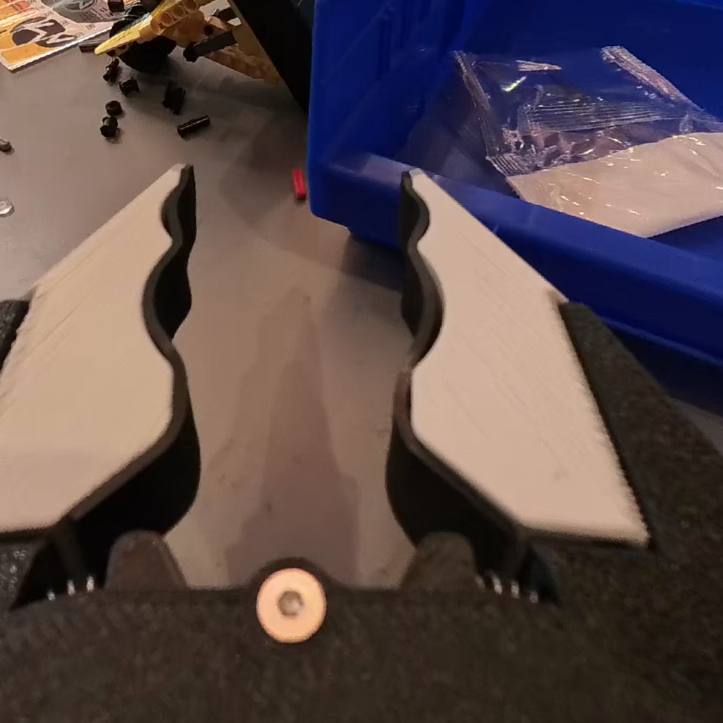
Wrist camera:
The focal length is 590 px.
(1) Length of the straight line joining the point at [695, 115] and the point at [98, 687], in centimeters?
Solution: 31.4 cm
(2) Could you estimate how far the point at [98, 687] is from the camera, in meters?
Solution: 0.052 m
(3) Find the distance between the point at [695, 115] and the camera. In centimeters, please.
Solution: 27.1 cm
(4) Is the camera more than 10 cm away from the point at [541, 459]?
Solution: No
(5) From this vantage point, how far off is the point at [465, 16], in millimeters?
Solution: 286 mm
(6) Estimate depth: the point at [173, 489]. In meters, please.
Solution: 0.076 m
